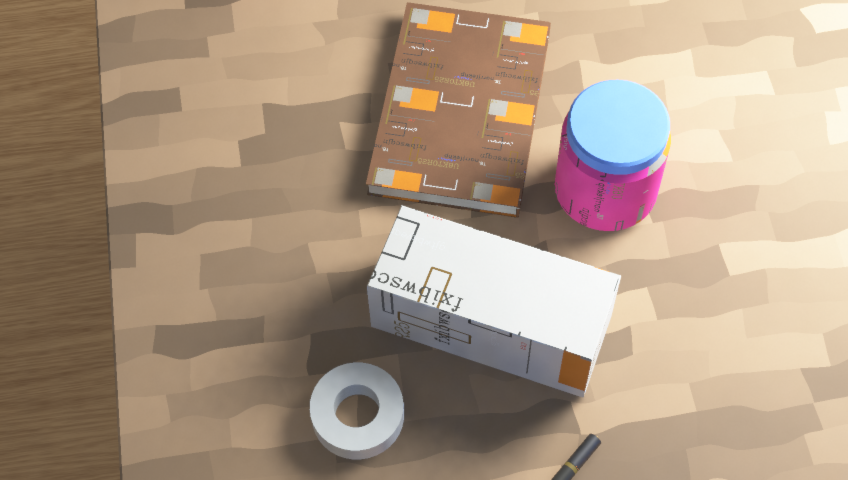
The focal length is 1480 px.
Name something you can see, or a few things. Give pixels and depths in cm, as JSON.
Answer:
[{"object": "battery", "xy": [578, 458], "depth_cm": 101.8}]

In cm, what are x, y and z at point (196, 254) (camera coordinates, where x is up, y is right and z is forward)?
(-1.1, -17.1, 110.6)

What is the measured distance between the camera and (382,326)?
106.8 cm

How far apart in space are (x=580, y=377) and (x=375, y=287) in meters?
0.155

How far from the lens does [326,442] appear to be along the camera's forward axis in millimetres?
1021

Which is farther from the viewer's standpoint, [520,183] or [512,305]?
[520,183]

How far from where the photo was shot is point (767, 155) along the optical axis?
1.139 metres

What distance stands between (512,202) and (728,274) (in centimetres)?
16.8

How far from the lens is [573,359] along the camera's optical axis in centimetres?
99.7

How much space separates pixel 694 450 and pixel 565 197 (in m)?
0.208

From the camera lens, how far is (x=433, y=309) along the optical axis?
39.73 inches

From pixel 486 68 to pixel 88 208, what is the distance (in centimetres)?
118.9

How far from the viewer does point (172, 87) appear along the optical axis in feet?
3.855

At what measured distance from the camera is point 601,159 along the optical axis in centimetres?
102.6

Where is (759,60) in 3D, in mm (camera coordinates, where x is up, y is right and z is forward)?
(143, 268, 1180)

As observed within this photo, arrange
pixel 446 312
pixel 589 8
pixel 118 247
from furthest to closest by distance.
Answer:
pixel 589 8
pixel 118 247
pixel 446 312

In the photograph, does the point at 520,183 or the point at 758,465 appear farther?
the point at 520,183

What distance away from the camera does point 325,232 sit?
111.3 centimetres
